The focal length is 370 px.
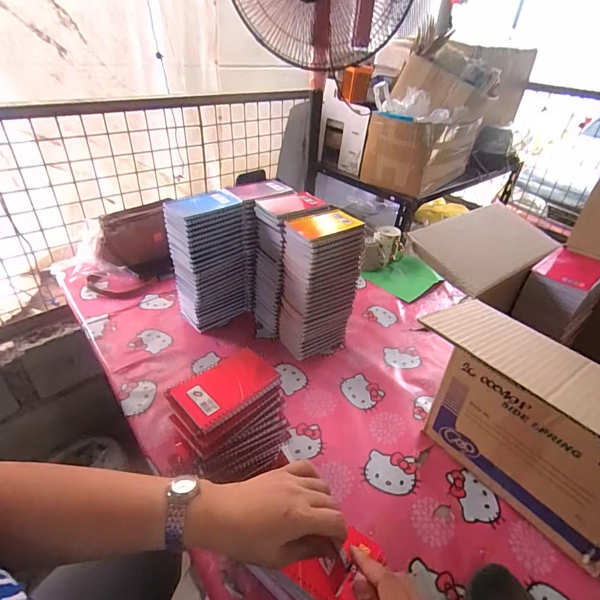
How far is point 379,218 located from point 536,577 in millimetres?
1180

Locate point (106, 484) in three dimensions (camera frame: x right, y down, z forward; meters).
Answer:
(-0.181, 0.172, 0.345)

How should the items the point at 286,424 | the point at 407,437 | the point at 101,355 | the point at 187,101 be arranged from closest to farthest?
the point at 286,424
the point at 407,437
the point at 101,355
the point at 187,101

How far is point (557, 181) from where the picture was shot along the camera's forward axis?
166.8cm

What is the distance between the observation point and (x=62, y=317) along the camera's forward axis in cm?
111.4

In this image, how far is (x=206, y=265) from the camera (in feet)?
2.548

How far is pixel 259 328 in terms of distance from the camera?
865 mm

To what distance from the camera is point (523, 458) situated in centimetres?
51.3

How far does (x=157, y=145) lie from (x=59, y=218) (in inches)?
13.29

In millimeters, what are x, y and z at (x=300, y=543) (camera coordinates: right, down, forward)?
(1, 224, 339)

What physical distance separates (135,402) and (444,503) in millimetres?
547

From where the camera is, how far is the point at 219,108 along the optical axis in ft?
3.759

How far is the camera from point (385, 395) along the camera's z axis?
729mm

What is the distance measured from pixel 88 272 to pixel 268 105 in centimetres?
79.4

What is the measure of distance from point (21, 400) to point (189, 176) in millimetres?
837

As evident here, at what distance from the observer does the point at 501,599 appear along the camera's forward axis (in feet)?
1.510

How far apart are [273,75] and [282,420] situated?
2609mm

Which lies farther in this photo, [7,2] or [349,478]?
[7,2]

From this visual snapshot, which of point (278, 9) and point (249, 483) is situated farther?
point (278, 9)

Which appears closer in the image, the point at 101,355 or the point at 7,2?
the point at 101,355

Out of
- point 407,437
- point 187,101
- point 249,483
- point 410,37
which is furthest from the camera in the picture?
point 410,37

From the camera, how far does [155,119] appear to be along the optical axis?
40.81 inches

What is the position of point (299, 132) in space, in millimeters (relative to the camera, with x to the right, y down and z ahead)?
(-3, -603, 1335)
